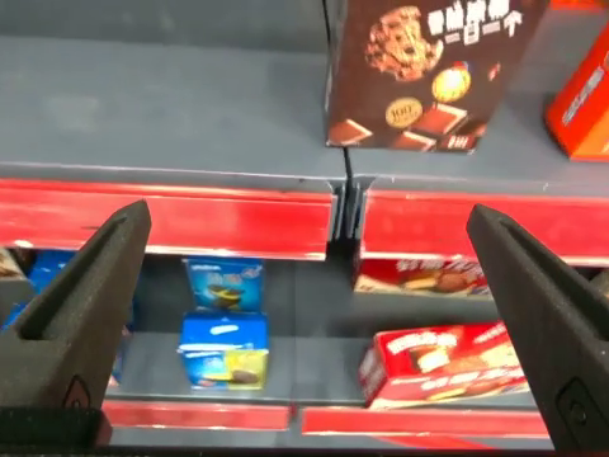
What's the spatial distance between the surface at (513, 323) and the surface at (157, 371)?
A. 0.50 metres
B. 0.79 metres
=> A
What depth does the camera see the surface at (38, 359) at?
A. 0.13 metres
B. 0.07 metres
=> B
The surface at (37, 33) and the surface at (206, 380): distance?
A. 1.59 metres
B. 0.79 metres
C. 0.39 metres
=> C
